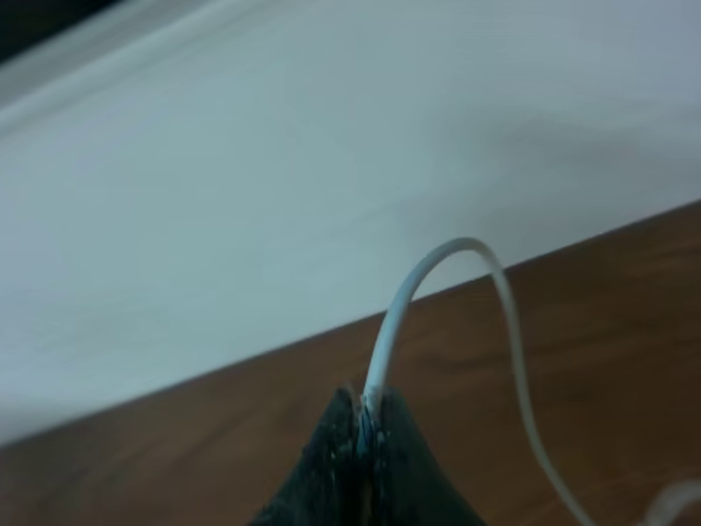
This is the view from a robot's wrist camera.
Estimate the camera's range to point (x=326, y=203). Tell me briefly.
It's roughly 42.4 cm from the lens.
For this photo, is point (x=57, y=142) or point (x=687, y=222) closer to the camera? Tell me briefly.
Point (x=57, y=142) is closest.
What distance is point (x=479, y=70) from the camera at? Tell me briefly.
35.0 cm, roughly.
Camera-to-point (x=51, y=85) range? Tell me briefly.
I'd estimate 31.9 cm.
